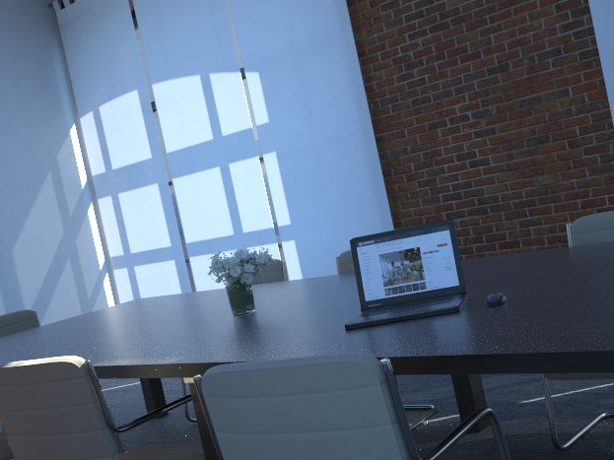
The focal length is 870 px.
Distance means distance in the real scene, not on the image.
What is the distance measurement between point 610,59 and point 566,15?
1.43 feet

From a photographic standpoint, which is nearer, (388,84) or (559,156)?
(559,156)

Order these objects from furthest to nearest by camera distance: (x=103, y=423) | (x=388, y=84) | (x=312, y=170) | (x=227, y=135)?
1. (x=227, y=135)
2. (x=312, y=170)
3. (x=388, y=84)
4. (x=103, y=423)

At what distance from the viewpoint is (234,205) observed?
7.73 meters

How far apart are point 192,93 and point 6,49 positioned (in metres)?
2.23

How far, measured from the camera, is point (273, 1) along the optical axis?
23.0 feet

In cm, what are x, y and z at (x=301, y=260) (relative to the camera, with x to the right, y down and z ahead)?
(-5, 25, 729)

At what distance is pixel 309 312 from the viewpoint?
3560mm

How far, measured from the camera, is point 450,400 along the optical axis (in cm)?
485

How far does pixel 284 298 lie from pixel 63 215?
17.3 feet

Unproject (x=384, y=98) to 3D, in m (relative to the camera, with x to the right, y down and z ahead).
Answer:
(0.58, -0.99, 6.52)

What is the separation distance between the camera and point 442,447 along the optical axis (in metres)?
2.05

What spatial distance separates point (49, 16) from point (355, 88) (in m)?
4.12

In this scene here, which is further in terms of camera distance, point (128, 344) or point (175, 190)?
point (175, 190)

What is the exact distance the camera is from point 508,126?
5868 millimetres

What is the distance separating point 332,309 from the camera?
3505 mm

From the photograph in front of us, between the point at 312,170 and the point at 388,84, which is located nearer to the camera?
the point at 388,84

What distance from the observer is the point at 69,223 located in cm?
898

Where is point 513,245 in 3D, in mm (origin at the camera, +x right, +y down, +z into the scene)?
(1422, 108, 5997)

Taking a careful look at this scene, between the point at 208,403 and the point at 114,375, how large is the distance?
3.93 feet

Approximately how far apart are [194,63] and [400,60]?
7.21 feet

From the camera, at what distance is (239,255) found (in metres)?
3.94

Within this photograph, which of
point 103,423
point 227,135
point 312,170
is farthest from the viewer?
point 227,135
